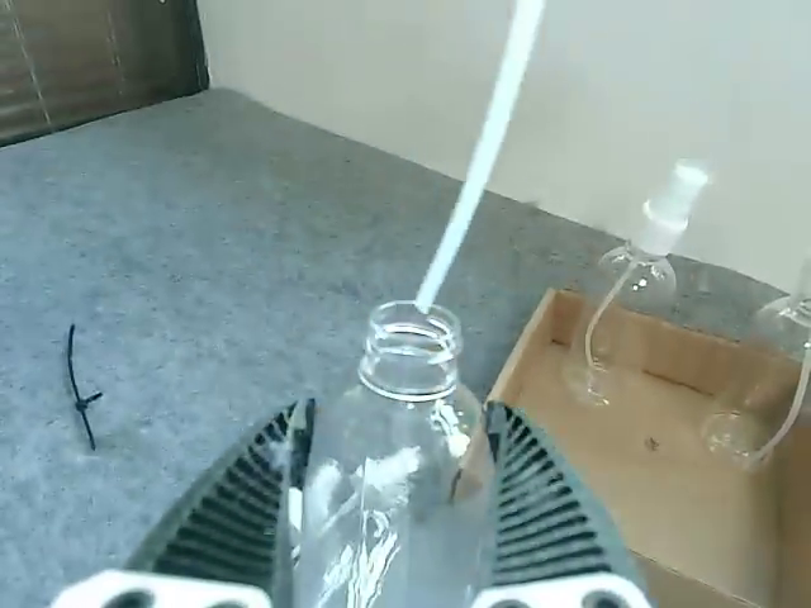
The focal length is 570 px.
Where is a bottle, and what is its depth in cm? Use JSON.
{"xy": [635, 278], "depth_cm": 28.7}
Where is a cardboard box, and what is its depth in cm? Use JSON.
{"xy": [716, 532], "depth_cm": 27.6}
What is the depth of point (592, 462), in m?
0.30
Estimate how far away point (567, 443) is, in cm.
31.3
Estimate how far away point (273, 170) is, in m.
0.56
